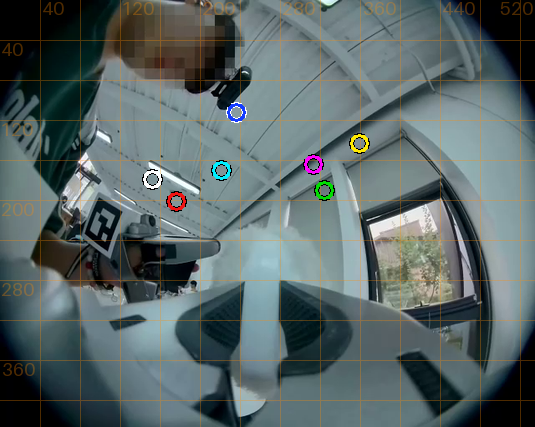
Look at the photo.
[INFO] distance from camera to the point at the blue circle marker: 1.21 m
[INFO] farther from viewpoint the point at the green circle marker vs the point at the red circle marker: the point at the red circle marker
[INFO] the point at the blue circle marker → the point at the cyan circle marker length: 1.01 m
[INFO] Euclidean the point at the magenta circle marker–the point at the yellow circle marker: 0.55 m
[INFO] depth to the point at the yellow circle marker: 0.98 m
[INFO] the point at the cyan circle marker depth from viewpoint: 2.01 m
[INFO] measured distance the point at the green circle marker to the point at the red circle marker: 3.62 m
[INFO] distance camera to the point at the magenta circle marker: 1.41 m
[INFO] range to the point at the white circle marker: 2.23 m
